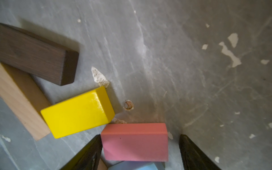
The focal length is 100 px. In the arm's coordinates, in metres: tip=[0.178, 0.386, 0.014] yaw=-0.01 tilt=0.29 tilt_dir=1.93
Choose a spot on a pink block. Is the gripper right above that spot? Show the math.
Pink block: at (135, 141)
Where the gripper would land: (139, 140)
Error right in the image ≈ -0.002 m
Error up in the image ≈ 0.004 m
Image right, in the arm's axes = (cos(yaw), sin(yaw)) = (cos(-0.01), sin(-0.01)) = (1.000, -0.010)
Image up, in the arm's axes = (-sin(yaw), cos(yaw)) = (0.010, 1.000)
Move = error right × image right + error up × image up = -0.002 × (1.000, -0.010) + 0.004 × (0.010, 1.000) = (-0.002, 0.004) m
Target = tip + move = (0.178, 0.386) + (-0.002, 0.004) = (0.176, 0.390) m
Distance to move = √((-0.002)² + 0.004²) = 0.004 m
Lined up (within 0.02 m)? 0.004 < 0.02, so yes
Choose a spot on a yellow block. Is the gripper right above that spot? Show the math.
Yellow block: at (78, 113)
Where the gripper would land: (139, 140)
Error right in the image ≈ -0.053 m
Error up in the image ≈ 0.028 m
Image right, in the arm's axes = (cos(yaw), sin(yaw)) = (cos(-0.01), sin(-0.01)) = (1.000, -0.010)
Image up, in the arm's axes = (-sin(yaw), cos(yaw)) = (0.010, 1.000)
Move = error right × image right + error up × image up = -0.053 × (1.000, -0.010) + 0.028 × (0.010, 1.000) = (-0.053, 0.029) m
Target = tip + move = (0.178, 0.386) + (-0.053, 0.029) = (0.125, 0.415) m
Distance to move = √((-0.053)² + 0.029²) = 0.060 m
Lined up (within 0.02 m)? 0.060 ≥ 0.02, so no
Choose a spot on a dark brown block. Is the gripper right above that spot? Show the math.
Dark brown block: at (36, 55)
Where the gripper would land: (139, 140)
Error right in the image ≈ -0.082 m
Error up in the image ≈ 0.074 m
Image right, in the arm's axes = (cos(yaw), sin(yaw)) = (cos(-0.01), sin(-0.01)) = (1.000, -0.010)
Image up, in the arm's axes = (-sin(yaw), cos(yaw)) = (0.010, 1.000)
Move = error right × image right + error up × image up = -0.082 × (1.000, -0.010) + 0.074 × (0.010, 1.000) = (-0.081, 0.075) m
Target = tip + move = (0.178, 0.386) + (-0.081, 0.075) = (0.097, 0.461) m
Distance to move = √((-0.081)² + 0.075²) = 0.110 m
Lined up (within 0.02 m)? 0.110 ≥ 0.02, so no
